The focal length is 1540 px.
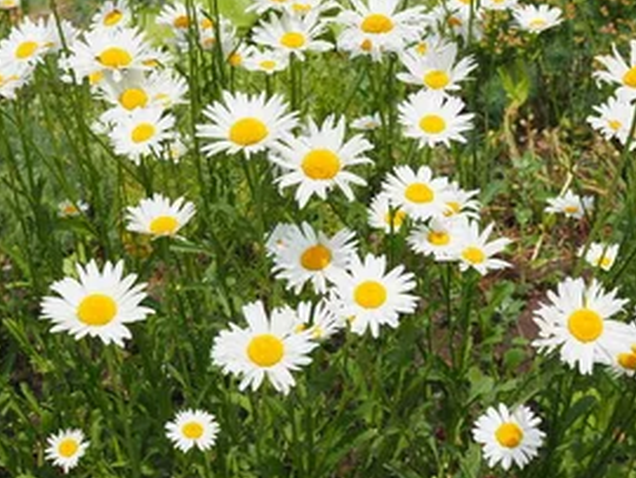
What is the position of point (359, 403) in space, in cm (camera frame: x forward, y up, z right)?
(273, -29, 7)

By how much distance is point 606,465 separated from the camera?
2587 mm

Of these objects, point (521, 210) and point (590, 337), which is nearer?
point (590, 337)

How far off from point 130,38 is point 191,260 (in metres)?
0.41

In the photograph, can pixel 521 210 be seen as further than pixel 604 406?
Yes

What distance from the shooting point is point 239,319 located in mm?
2572

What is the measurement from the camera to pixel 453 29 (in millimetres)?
3294

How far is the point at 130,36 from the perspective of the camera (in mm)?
2757

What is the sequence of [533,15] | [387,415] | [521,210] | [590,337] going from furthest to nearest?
1. [521,210]
2. [533,15]
3. [387,415]
4. [590,337]

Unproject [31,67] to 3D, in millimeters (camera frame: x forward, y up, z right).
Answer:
(2849, 312, -520)

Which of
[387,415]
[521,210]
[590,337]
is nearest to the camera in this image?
[590,337]

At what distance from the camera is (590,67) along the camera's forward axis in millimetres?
4203

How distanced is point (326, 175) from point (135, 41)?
58cm

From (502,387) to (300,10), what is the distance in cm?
76

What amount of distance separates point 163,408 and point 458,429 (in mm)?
502

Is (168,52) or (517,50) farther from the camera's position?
(517,50)

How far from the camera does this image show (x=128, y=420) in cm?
253

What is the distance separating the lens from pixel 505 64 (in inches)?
164

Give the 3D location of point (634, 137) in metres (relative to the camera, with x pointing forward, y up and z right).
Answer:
(2.40, 0.16, 0.49)

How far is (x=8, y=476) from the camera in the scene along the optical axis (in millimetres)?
3109

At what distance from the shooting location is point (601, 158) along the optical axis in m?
4.09

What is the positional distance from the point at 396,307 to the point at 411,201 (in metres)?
0.20

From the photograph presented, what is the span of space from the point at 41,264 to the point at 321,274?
0.87 meters
